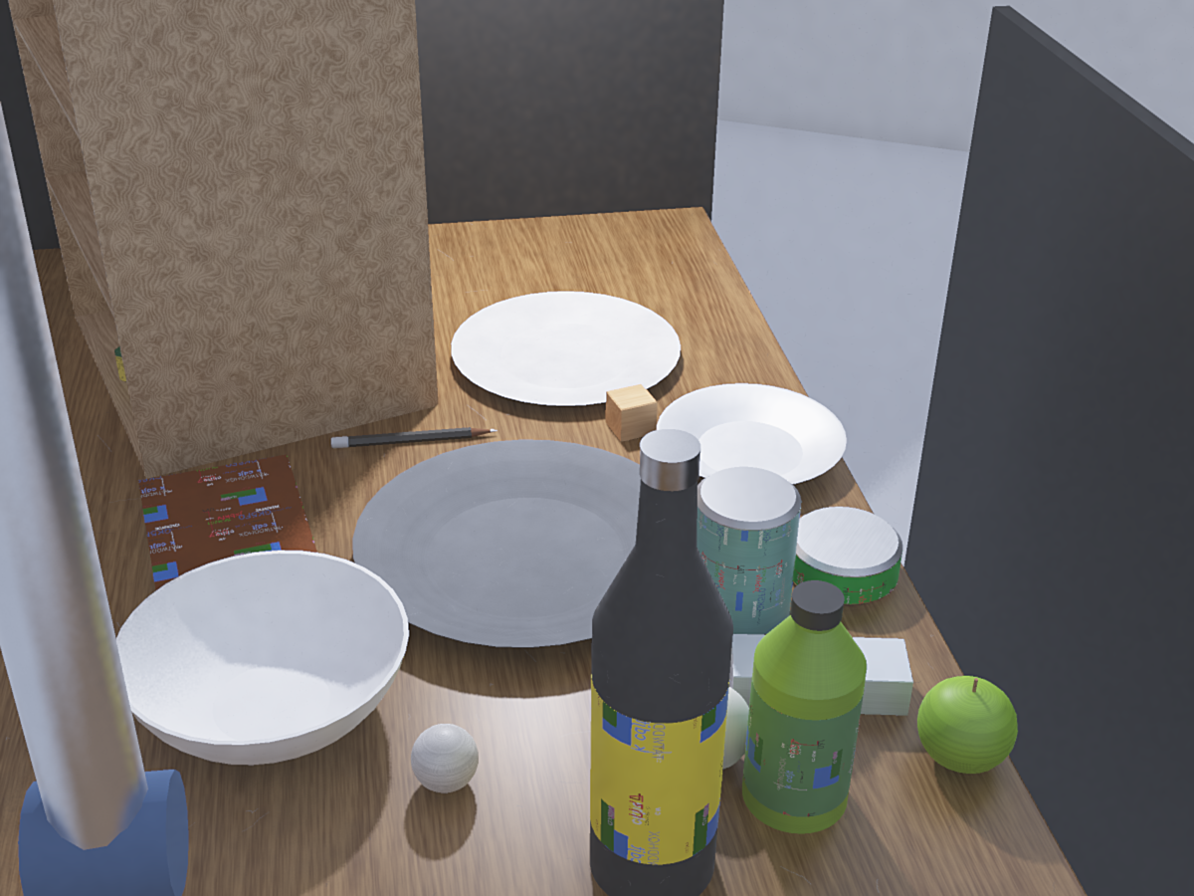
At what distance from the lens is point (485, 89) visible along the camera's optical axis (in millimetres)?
1564

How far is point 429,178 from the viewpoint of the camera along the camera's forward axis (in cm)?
160.9

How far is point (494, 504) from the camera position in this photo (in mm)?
1191

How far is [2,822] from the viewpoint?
35.90 inches

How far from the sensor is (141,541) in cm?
115.2

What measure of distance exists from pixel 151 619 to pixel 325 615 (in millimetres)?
118

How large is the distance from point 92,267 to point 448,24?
1.632 feet

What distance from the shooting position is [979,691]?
36.81 inches

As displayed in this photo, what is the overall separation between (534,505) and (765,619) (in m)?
0.237

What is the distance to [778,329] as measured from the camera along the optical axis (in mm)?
2860

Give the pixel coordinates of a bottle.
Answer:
(659, 693)

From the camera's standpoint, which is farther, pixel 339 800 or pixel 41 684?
pixel 339 800

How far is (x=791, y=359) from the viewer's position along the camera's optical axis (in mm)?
2761

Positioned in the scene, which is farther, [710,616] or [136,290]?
[136,290]

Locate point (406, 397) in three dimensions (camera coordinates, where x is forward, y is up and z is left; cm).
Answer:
(130.2, 4.4, 16.8)

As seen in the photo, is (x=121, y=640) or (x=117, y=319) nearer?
(x=121, y=640)

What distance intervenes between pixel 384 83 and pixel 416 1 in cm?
39.7

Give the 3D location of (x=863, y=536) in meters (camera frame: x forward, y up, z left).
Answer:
(1.108, -0.066, -0.200)
